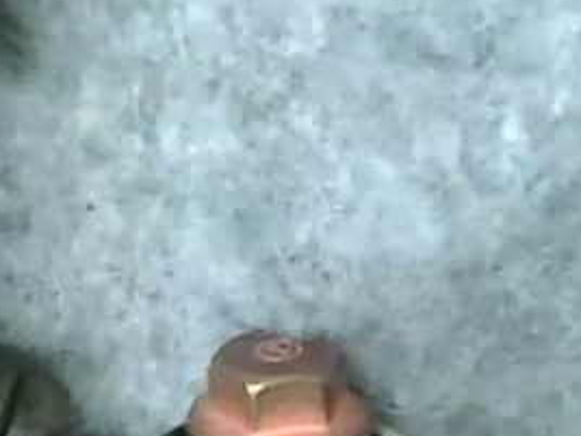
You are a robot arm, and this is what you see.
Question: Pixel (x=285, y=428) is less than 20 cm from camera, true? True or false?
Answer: True.

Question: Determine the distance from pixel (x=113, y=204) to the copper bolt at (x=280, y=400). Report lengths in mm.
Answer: Roughly 28 mm.

